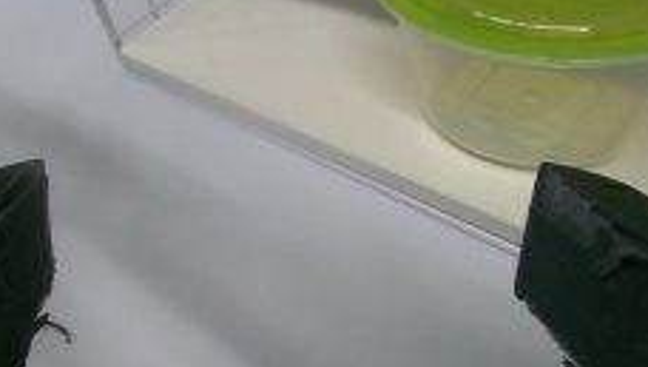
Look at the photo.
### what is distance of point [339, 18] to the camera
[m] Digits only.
0.296

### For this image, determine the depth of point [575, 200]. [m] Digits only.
0.082

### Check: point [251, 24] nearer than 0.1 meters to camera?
No

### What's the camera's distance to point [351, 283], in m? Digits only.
0.216

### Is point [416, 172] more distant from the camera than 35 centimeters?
No

